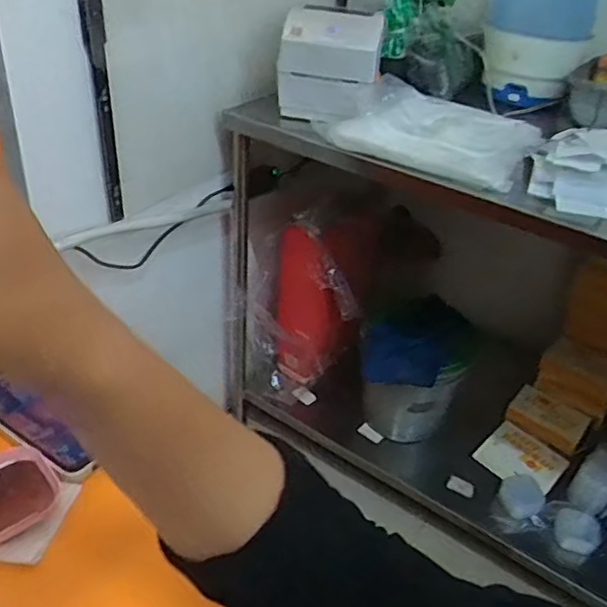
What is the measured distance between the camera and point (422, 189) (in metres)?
1.102

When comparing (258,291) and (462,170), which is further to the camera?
(258,291)

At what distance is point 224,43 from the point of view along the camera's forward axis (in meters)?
1.074

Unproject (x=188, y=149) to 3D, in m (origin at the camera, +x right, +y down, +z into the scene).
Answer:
(-0.221, -0.296, 1.169)

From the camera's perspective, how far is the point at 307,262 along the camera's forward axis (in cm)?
136.5

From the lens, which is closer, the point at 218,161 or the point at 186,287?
the point at 218,161

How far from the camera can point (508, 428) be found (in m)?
1.622

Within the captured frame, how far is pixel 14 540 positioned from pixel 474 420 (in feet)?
4.399

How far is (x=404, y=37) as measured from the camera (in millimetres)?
1218

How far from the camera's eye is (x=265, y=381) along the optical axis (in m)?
1.592

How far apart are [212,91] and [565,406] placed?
1.301 metres

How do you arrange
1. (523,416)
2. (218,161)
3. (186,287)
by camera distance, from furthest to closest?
1. (523,416)
2. (186,287)
3. (218,161)

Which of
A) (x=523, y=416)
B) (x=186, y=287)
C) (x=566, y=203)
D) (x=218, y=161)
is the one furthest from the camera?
(x=523, y=416)

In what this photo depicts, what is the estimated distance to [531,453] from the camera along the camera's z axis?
5.283ft

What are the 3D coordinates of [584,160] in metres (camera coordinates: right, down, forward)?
(0.444, -0.226, 0.963)

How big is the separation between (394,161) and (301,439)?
2.909ft

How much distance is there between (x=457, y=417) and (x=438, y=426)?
0.057 m

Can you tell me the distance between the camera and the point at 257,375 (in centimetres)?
158.7

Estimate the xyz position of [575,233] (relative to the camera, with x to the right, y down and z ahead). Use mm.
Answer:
(406, -104, 908)

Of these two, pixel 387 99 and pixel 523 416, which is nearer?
pixel 387 99

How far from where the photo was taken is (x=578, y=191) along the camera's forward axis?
3.214 feet

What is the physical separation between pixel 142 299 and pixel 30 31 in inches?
29.81

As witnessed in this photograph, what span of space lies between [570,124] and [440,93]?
0.990 ft
